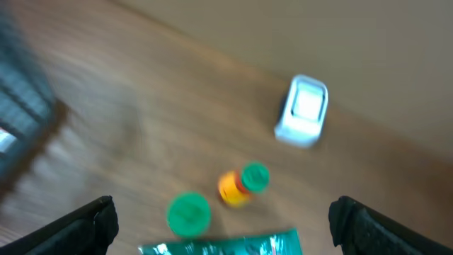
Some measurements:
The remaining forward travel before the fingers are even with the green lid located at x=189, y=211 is 19 cm.
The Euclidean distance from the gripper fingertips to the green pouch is 39 cm.
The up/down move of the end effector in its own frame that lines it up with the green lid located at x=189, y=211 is 20 cm down.
